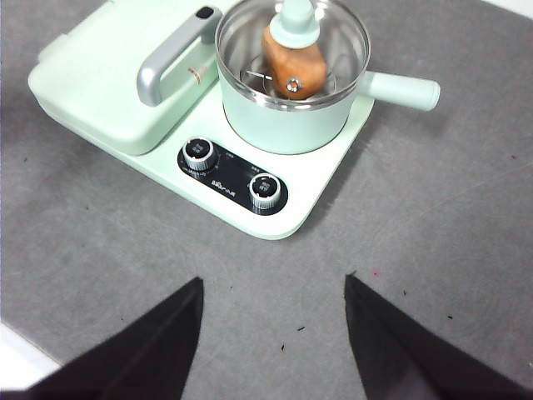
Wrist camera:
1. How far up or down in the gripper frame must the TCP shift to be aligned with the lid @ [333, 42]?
83 mm up
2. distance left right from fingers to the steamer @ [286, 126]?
14 mm right
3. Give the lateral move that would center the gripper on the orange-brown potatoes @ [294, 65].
21 mm right
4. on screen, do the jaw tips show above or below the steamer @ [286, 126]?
Below
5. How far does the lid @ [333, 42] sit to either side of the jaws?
67 mm right
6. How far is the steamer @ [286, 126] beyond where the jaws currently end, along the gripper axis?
About 275 mm
